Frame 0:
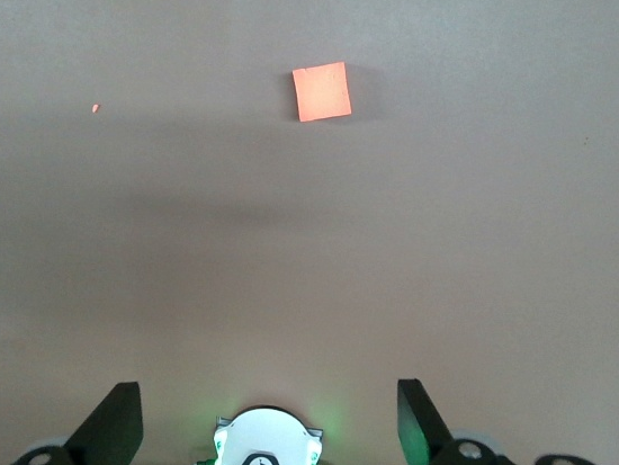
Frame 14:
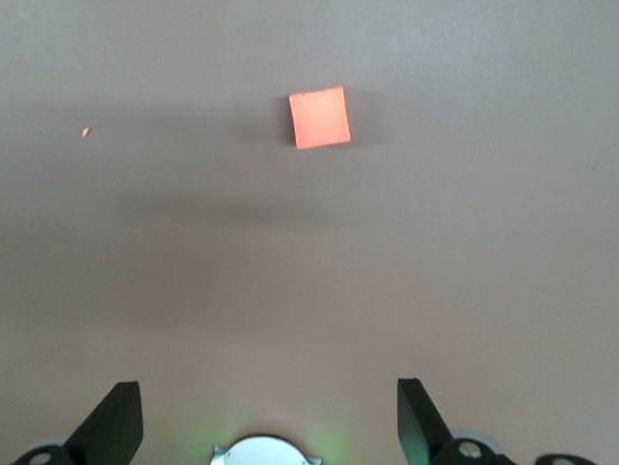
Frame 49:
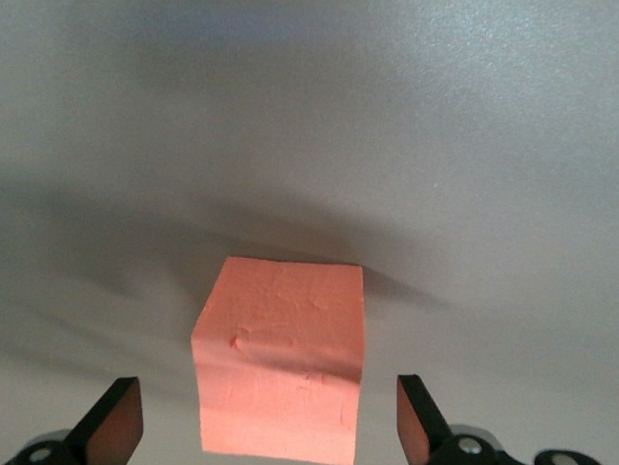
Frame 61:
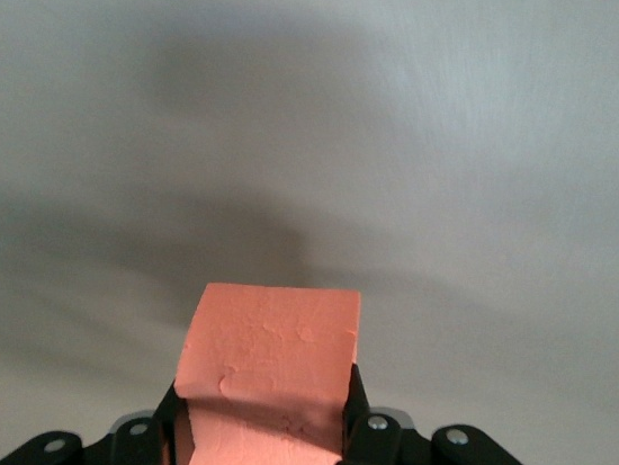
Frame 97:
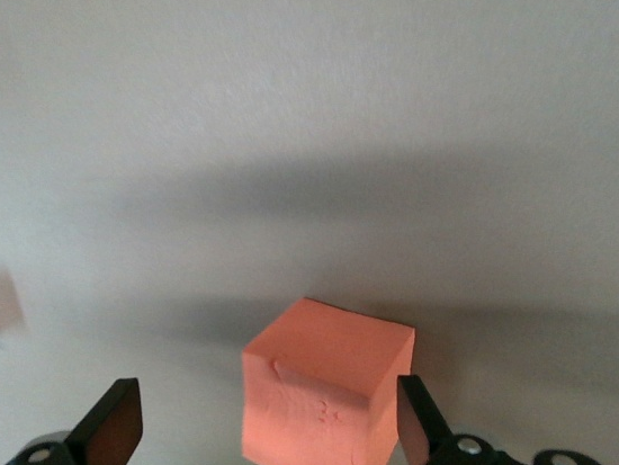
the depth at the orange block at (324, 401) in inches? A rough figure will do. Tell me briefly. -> Roughly 6 in.
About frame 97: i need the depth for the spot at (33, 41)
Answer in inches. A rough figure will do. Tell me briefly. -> Estimated at 11 in.
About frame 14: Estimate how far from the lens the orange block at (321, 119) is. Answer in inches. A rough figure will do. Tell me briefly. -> Approximately 20 in.
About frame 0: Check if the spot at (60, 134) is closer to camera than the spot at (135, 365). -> Yes.
